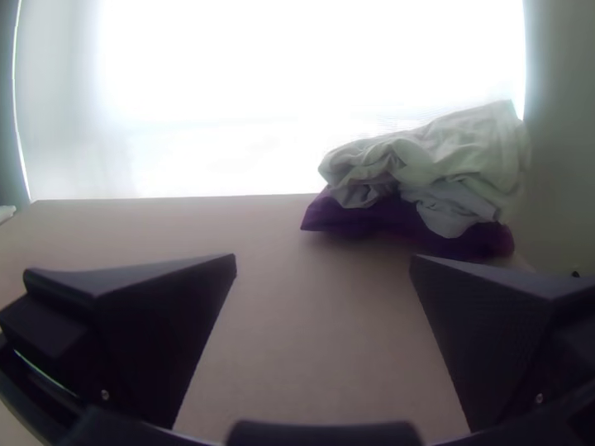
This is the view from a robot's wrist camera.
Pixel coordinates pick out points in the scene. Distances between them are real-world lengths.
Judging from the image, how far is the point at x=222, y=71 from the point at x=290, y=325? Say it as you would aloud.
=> Six hundred nineteen millimetres.
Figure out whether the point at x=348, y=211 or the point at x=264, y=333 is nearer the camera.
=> The point at x=264, y=333.
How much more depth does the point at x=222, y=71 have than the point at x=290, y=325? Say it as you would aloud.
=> Three hundred fifty-eight millimetres.
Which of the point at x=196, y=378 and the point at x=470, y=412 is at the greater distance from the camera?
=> The point at x=196, y=378.
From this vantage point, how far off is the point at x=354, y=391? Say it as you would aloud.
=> One hundred eighty-nine millimetres.
